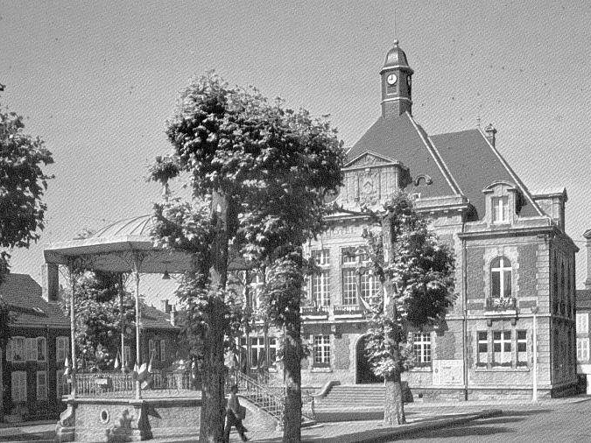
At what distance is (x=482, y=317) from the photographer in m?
46.0

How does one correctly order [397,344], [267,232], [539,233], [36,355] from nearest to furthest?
[267,232]
[397,344]
[539,233]
[36,355]

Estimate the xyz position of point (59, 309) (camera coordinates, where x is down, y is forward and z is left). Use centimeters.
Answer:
(589, 5796, 1577)

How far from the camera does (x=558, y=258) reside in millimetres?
47605

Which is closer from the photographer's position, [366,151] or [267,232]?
[267,232]

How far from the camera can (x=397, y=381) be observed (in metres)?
28.3

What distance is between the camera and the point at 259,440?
25.2m

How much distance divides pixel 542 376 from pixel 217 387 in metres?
28.2

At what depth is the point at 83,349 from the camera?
49.5m

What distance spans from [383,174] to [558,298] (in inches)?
461

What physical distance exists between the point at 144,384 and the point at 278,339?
25.5ft

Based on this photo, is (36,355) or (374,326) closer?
(374,326)

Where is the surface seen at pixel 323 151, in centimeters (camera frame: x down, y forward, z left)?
(-183, 2278, -74)

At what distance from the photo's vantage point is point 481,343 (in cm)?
4603

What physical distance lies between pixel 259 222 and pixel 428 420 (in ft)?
39.5

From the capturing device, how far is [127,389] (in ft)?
96.0

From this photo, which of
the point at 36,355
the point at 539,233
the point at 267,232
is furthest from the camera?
the point at 36,355

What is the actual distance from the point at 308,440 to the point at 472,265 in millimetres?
24571

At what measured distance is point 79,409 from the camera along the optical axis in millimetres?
28713

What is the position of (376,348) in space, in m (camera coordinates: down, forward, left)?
(4.20, 28.68, -2.67)

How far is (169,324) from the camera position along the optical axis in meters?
69.0

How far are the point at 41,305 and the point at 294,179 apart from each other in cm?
3907

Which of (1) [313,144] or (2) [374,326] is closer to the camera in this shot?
(1) [313,144]
